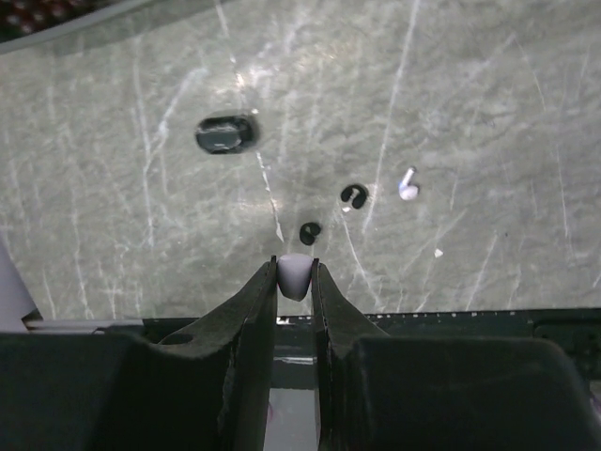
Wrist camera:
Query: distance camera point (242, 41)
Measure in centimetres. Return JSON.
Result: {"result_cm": 36.8}
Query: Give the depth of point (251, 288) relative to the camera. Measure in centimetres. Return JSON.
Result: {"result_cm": 11.1}
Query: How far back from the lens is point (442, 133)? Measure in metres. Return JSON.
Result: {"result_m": 0.344}
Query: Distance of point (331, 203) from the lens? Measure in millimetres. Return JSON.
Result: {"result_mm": 404}
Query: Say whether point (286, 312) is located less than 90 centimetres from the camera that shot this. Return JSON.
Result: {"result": true}
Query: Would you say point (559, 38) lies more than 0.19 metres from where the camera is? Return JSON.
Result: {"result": true}
